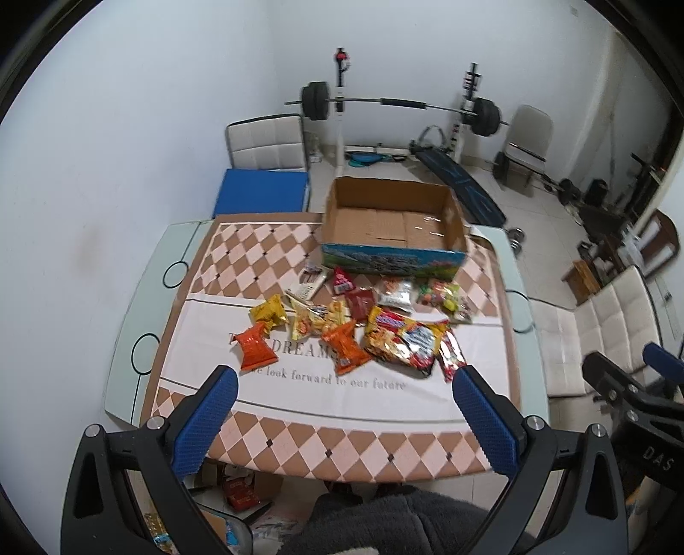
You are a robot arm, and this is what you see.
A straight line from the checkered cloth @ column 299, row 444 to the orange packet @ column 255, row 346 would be 8.8 inches long.
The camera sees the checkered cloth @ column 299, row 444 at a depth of 17.9 inches.
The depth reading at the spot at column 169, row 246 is 29.4 inches.
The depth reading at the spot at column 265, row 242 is 28.6 inches.
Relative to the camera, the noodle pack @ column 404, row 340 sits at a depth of 20.7 inches.
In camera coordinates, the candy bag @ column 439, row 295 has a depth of 23.7 inches.
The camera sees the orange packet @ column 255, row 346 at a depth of 20.6 inches.
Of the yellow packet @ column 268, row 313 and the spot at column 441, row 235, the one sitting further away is the spot at column 441, row 235.
